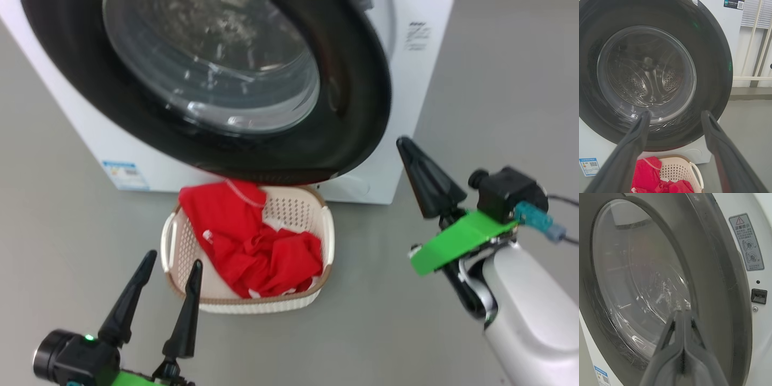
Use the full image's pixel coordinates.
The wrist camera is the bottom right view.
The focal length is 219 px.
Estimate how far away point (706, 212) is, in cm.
18.4
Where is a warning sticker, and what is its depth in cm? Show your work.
Pixel: (747, 242)
Opposite edges: (738, 215), (757, 270)
Size in pixels = sqrt((757 - 738)^2 + (270 - 215)^2) = 58 px
Actual size: about 8.0 cm
Distance = focal length * actual size / size in pixels = 219 * 8.0 / 58 = 30.2 cm
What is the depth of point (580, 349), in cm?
103.1
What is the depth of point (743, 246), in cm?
30.8
